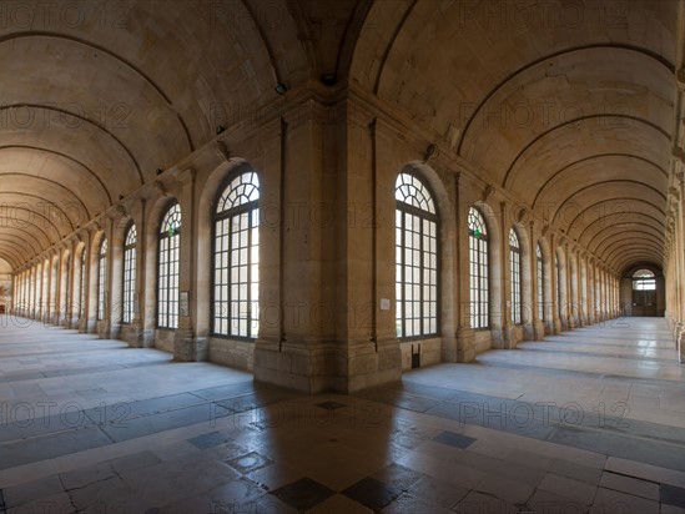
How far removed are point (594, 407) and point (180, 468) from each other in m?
6.46

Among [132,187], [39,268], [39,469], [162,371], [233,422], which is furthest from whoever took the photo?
[39,268]

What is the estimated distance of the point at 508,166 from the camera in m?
16.0

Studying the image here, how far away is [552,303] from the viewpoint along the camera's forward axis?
72.2ft

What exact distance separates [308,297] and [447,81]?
23.1 ft

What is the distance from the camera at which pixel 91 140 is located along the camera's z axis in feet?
51.3

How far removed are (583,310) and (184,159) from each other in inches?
1148

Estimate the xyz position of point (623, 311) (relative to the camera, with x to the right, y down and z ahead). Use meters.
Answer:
(36.90, 7.14, 55.34)

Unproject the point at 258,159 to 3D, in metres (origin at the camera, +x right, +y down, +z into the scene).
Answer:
(-2.01, -2.34, 9.83)

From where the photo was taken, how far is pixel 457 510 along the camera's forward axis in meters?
3.50

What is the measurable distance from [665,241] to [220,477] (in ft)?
110

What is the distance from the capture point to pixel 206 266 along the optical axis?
38.9ft

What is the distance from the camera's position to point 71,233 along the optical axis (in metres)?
24.1

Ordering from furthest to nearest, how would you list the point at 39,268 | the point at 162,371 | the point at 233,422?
1. the point at 39,268
2. the point at 162,371
3. the point at 233,422

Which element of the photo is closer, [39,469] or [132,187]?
[39,469]

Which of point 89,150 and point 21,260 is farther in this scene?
point 21,260

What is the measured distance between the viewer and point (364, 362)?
8194 mm

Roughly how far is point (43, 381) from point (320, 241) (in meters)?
6.81

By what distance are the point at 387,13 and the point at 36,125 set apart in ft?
44.4

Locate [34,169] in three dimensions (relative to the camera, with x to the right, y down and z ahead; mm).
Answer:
(-14402, -4109, 18907)

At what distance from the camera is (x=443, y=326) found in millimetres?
12137

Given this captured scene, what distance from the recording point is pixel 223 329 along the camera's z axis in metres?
11.4

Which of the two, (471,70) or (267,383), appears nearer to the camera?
(267,383)
